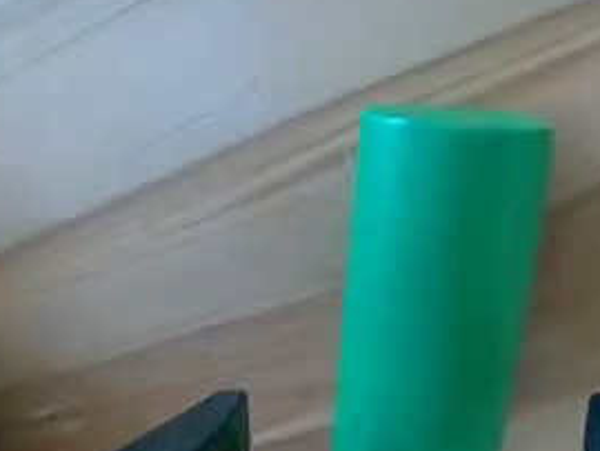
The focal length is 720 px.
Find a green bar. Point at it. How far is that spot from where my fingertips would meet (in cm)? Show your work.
Where the fingertips would meet: at (431, 430), depth ≈ 11.0 cm
Green bar: at (452, 163), depth ≈ 10.3 cm
Forward = object depth - fingertip depth = 10.3 - 11.0 = -0.7 cm
Right of the fingertips ≈ 0.2 cm
Down from the fingertips ≈ -3.9 cm
Distance = √(forward² + right² + down²) = √((-0.7)² + 0.2² + (-3.9)²) = 4.0 cm
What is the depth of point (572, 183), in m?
0.12
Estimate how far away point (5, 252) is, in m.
0.14
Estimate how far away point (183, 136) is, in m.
0.13
